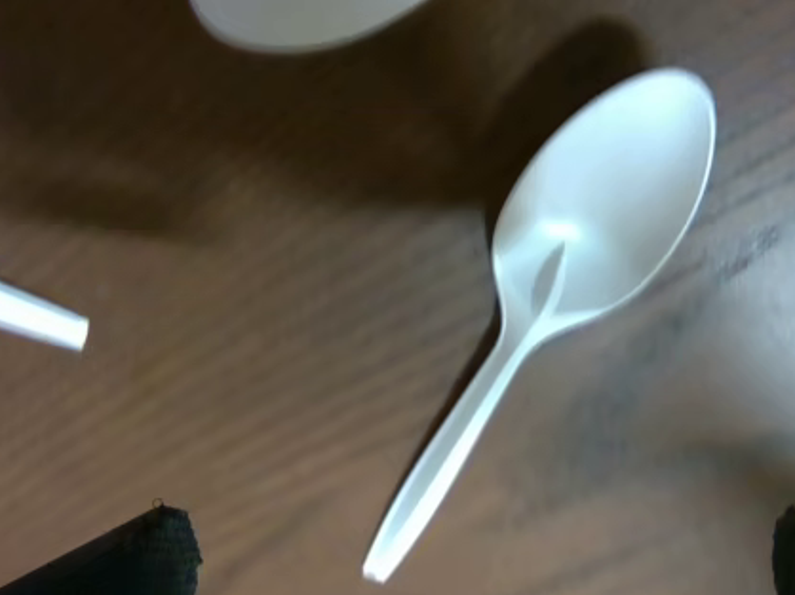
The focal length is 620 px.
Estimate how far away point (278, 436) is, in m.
0.170
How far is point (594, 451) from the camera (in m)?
0.172
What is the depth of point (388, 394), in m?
0.164
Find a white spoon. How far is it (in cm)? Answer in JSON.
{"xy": [265, 16], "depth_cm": 12.2}
